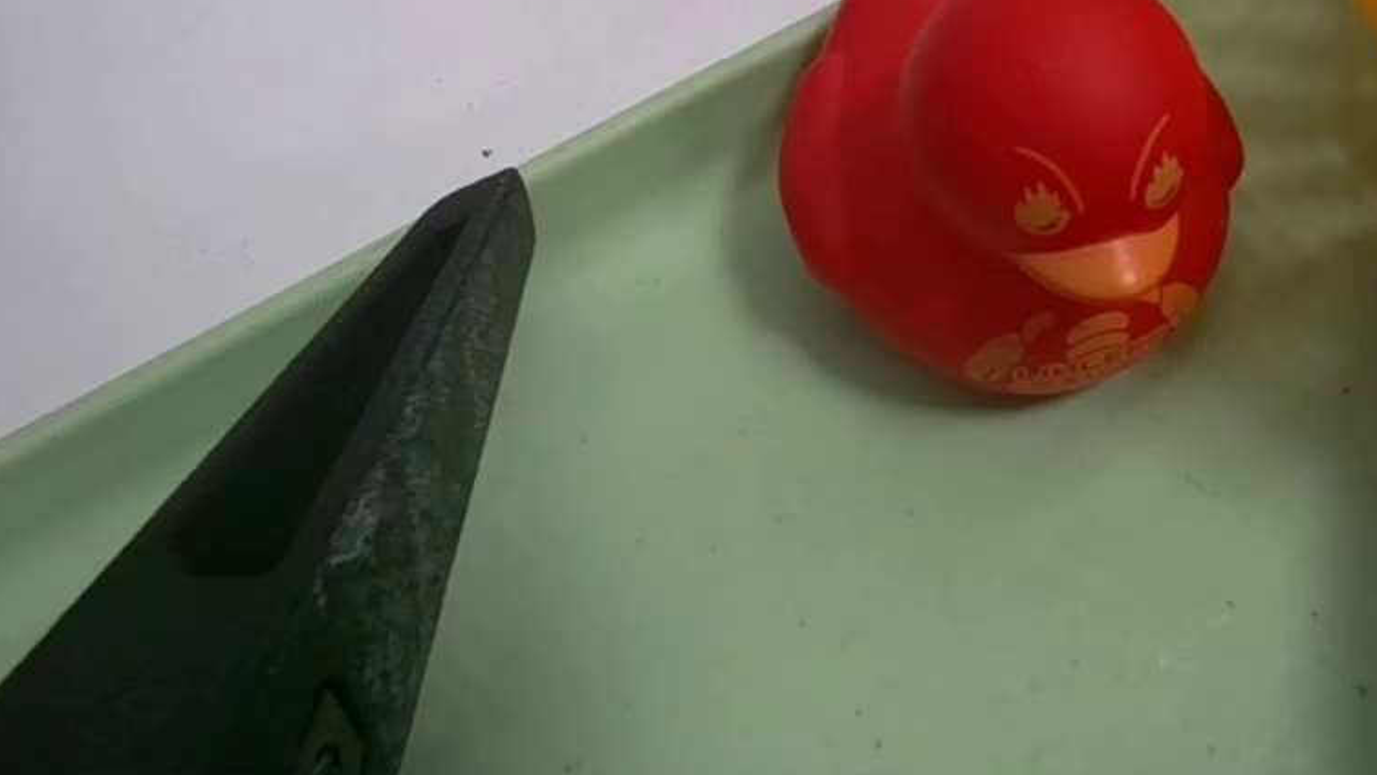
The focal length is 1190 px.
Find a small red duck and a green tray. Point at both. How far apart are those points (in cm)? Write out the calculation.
Small red duck: pixel (1011, 151), depth ≈ 10.3 cm
Green tray: pixel (881, 631), depth ≈ 11.1 cm
Difference in the image plane ≈ 4.6 cm
Depth difference = 11.1 - 10.3 = 0.8 cm
Distance = √(difference in the image plane² + depth difference²) = √(4.6² + 0.8²) = 4.7 cm
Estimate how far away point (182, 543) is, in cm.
7.8
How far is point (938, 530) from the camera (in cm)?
11.8
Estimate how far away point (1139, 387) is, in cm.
12.4
